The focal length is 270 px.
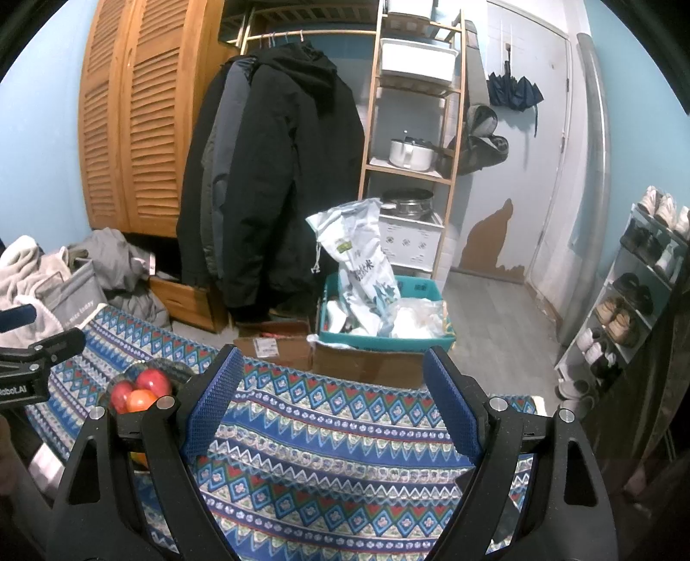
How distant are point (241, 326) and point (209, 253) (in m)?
0.33

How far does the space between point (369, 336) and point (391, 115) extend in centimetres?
85.9

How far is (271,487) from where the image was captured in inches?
11.50

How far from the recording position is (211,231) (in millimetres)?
674

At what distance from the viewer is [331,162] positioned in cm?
72.6

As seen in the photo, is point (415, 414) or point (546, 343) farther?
point (546, 343)

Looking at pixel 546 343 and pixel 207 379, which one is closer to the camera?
pixel 207 379

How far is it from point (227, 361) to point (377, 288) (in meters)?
0.63

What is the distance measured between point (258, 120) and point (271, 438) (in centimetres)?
67.7

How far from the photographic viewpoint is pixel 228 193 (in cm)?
60.6

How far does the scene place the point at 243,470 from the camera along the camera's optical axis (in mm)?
301

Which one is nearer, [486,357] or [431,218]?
[431,218]

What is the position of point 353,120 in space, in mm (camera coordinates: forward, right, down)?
(837, 71, -570)

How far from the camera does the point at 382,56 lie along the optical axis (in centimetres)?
56.1

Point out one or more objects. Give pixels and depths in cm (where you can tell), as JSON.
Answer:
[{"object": "bowl", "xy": [173, 369], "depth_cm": 43.3}, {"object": "shoe rack", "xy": [638, 294]}]

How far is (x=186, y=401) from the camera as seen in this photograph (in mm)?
71

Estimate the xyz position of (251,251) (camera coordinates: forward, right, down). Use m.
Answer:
(0.676, -0.216, -0.072)

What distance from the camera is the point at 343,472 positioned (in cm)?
33.6
